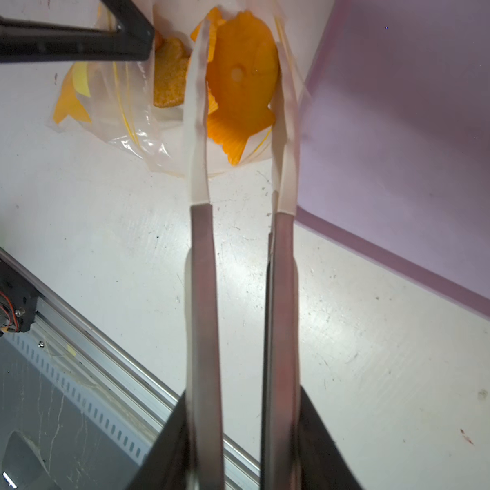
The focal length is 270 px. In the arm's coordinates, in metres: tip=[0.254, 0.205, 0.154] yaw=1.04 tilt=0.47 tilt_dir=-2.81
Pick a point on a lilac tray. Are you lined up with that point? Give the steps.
Lilac tray: pixel (475, 152)
Where the gripper would land: (249, 400)
Error right in the image: about 0.099 m
Error up in the image: about 0.092 m
Image right, in the arm's axes = (cos(yaw), sin(yaw)) = (cos(1.04), sin(1.04)) = (0.506, 0.862)
Image up, in the arm's axes = (-sin(yaw), cos(yaw)) = (-0.862, 0.506)
Move = error right * image right + error up * image up = 0.099 * (0.506, 0.862) + 0.092 * (-0.862, 0.506) = (-0.029, 0.132) m
Target = tip + move = (0.254, 0.205) + (-0.029, 0.132) = (0.225, 0.337) m
Distance to move = sqrt((-0.029)^2 + 0.132^2) = 0.135 m
Lined up (within 0.02 m)? 0.135 >= 0.02, so no
